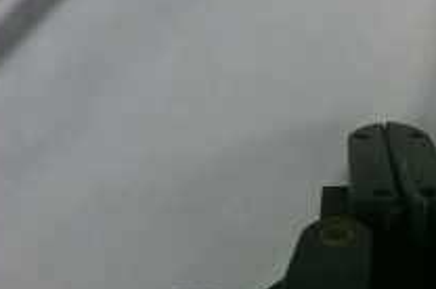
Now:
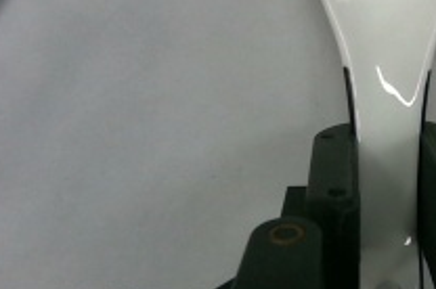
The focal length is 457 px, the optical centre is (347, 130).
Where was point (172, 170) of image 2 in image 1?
[280, 99]
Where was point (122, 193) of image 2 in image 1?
[229, 115]
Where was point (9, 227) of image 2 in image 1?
[114, 133]
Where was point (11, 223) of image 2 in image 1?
[117, 129]
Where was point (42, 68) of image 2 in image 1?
out of view
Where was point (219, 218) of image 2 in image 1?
[318, 150]
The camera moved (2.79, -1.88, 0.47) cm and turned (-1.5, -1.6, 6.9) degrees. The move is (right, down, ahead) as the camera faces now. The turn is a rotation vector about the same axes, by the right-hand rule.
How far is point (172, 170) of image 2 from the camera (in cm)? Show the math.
In image 1: (280, 99)
Lens distortion: small
Corrected for the turn = (280, 99) rotated by (1.5, 1.6, -6.9) degrees = (289, 95)
Parallax in x = 289 - 172 = 117 px
Pixels from centre = 289 - 347 = -58 px
Depth = (focal length · move right - pixels from centre · move ahead) / parallax = (457 · 2.79 - (-58) · 0.47) / 117 = (1275.03 - (-27.26)) / 117 = 1302.29 / 117 = 11.1 cm
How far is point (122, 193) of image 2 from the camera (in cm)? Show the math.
In image 1: (229, 115)
Lens distortion: small
Corrected for the turn = (229, 115) rotated by (1.5, 1.6, -6.9) degrees = (241, 117)
Parallax in x = 241 - 122 = 119 px
Pixels from centre = 241 - 347 = -106 px
Depth = (focal length · move right - pixels from centre · move ahead) / parallax = (457 · 2.79 - (-106) · 0.47) / 119 = (1275.03 - (-49.82)) / 119 = 1324.85 / 119 = 11.1 cm
